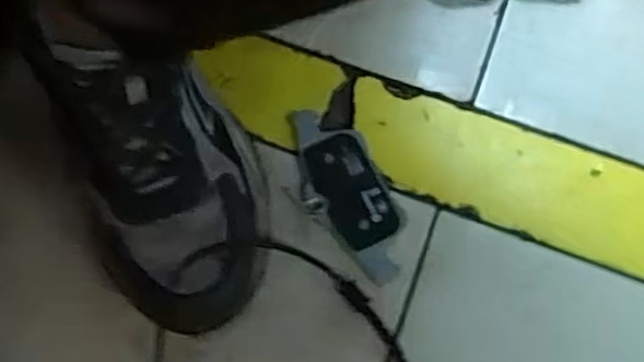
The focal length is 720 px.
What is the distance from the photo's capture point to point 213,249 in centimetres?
40.6

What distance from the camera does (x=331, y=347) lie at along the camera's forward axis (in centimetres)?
42.5

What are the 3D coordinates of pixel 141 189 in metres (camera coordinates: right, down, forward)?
(-0.102, 0.005, 0.402)

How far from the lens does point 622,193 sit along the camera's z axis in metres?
0.474

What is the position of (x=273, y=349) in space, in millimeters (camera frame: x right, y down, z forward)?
(-29, 98, 424)

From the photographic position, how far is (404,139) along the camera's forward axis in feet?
1.579

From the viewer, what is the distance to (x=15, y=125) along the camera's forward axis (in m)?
0.444

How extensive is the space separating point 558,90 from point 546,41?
0.124ft

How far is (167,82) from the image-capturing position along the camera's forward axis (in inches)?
15.63

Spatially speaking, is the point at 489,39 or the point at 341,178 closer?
the point at 341,178

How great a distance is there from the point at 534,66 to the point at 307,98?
15.8 cm

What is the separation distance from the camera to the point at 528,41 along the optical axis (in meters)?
0.506

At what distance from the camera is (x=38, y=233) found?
44.2 centimetres

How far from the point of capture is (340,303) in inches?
17.14

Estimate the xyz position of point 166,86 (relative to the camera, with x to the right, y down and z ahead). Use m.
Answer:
(-0.087, -0.053, 0.397)

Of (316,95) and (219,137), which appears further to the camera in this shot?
(316,95)

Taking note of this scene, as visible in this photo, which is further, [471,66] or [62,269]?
[471,66]

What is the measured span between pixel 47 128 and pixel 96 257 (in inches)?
3.47

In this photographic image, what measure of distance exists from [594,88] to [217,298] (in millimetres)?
290

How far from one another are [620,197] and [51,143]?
14.36 inches

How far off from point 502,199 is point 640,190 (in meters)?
0.090
